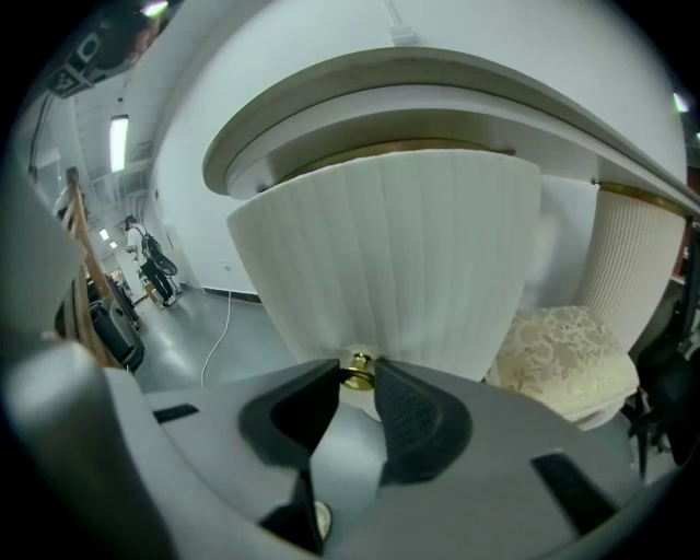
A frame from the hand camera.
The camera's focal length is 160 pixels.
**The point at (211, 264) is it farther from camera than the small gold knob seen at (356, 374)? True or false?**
True

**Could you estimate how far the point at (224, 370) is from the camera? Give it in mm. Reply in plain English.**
The camera is separated from the point at (224, 370) by 779 millimeters.

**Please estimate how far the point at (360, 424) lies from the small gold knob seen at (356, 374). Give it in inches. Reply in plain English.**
The actual distance between the point at (360, 424) and the small gold knob seen at (356, 374) is close to 25.9 inches.

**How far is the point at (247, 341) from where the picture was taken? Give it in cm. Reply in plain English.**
The range from the camera to the point at (247, 341) is 96.5 centimeters.

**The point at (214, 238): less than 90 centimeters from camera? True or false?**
False

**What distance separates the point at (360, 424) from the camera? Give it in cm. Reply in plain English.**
Measured from the camera, the point at (360, 424) is 52.0 centimeters away.

